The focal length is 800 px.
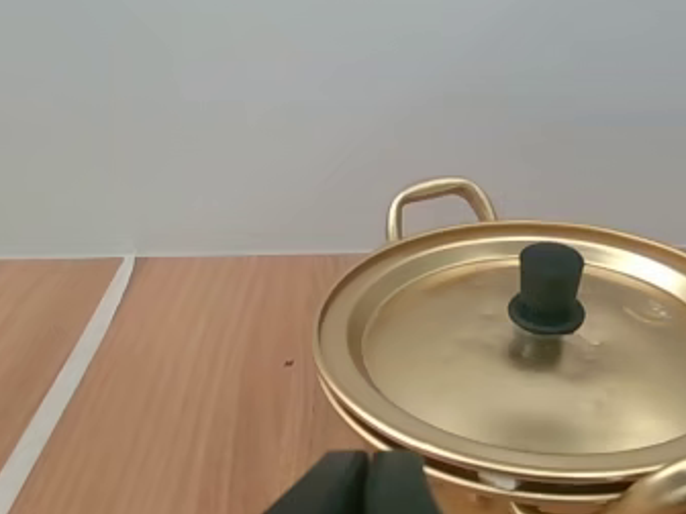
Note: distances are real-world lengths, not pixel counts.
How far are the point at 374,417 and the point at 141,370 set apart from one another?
0.194 m

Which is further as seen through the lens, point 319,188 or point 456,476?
point 319,188

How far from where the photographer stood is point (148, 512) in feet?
1.043

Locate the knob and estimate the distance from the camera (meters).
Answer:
(546, 292), 0.269 meters

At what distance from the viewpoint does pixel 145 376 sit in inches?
15.71

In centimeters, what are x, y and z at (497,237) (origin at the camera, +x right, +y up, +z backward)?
(6.9, 0.9, -35.0)

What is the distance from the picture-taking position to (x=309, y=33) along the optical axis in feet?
1.439

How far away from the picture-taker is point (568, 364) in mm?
259

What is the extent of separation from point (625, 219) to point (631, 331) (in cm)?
22.0

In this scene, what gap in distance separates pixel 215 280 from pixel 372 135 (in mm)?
125

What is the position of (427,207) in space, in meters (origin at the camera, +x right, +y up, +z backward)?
(0.052, 0.030, -0.483)

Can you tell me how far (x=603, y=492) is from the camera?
0.210 metres

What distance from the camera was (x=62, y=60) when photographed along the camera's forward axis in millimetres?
454

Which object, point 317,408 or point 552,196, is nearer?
point 317,408

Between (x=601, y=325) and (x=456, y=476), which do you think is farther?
(x=601, y=325)

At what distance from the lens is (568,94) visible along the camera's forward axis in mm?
444

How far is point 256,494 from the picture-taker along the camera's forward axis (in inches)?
12.69

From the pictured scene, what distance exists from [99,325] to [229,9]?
18.2 centimetres
